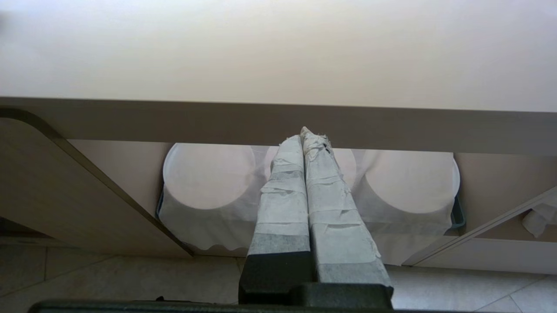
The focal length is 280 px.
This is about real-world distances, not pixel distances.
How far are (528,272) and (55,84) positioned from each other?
146.3cm

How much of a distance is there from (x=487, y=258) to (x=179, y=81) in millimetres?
1057

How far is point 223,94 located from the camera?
1.018ft

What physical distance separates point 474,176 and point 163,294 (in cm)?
107.1

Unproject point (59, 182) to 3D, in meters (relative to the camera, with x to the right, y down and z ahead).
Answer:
(-0.415, 0.045, 0.511)

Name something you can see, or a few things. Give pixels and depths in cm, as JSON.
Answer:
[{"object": "cabinet", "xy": [65, 191], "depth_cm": 54.7}]

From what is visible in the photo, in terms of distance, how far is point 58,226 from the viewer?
772mm

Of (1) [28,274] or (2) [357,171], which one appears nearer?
(2) [357,171]

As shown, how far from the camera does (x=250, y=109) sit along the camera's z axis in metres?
0.313

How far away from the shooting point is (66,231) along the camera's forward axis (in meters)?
0.813

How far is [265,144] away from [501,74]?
29.8cm

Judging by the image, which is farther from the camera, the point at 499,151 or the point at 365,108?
the point at 499,151

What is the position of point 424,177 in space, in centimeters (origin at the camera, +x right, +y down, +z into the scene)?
(36.5, 4.9, 70.7)

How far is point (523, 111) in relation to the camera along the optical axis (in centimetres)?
29.8

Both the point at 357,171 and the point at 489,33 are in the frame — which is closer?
the point at 489,33

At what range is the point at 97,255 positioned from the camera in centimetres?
109.1

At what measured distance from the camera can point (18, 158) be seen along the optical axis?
0.435 meters

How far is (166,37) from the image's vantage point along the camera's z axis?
0.367m
